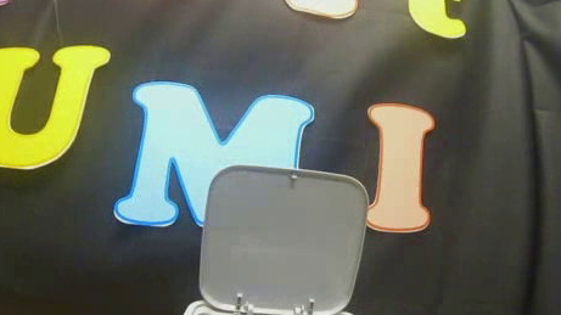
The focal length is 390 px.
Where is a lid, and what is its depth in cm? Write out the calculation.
Location: (284, 213)
Edge pixels: (203, 233), (360, 250)
Apparent size = √((360 - 203)² + (250 - 233)²) = 158 px
Physical size ≈ 19.0 cm
Distance from the camera = focal length · physical size / apparent size = 390 · 19.0 / 158 = 46.9 cm
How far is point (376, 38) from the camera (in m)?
0.80
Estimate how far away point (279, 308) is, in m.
0.46
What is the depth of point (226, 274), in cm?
44.2
